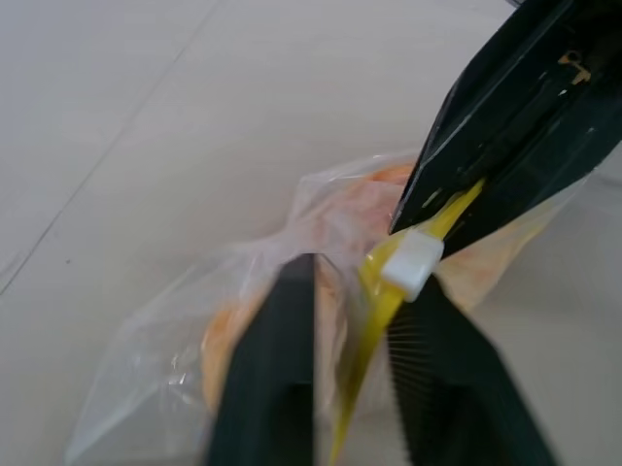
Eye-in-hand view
The spot at pixel (x=467, y=92) has a depth from the camera of 8 cm.
Between the spot at pixel (x=518, y=62) and the spot at pixel (x=613, y=98), the distance is 2 cm.
The real-world distance between the spot at pixel (x=467, y=92) and the spot at pixel (x=54, y=218) is approximately 21 cm.
From the camera's viewpoint, the closer of the spot at pixel (x=613, y=98) and the spot at pixel (x=47, y=206) is the spot at pixel (x=613, y=98).
Relative to the camera, the spot at pixel (x=54, y=218) sits at a depth of 20 cm.
As the crow flies, the spot at pixel (x=593, y=91) to the spot at pixel (x=47, y=206) is 24 cm.
The spot at pixel (x=593, y=91) lies at roughly 8 cm from the camera.
Seen from the camera, the spot at pixel (x=518, y=62) lies at a depth of 8 cm.
